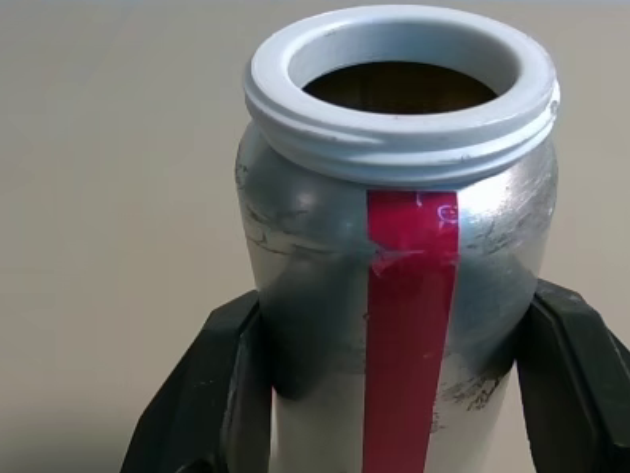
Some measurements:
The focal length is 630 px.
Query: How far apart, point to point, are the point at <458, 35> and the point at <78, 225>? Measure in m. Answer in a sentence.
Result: distance from the point at <458, 35> to the point at <78, 225> is roughly 0.26 meters
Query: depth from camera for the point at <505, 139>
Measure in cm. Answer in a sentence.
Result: Looking through the camera, the point at <505, 139> is about 8 centimeters away.
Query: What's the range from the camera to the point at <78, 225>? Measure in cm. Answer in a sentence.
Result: The camera is separated from the point at <78, 225> by 31 centimeters.
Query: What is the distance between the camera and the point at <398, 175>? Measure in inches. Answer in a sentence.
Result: The point at <398, 175> is at a depth of 3 inches.
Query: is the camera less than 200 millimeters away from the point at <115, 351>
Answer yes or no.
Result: No.
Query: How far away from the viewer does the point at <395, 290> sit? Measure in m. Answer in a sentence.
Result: The point at <395, 290> appears at a camera distance of 0.08 meters.
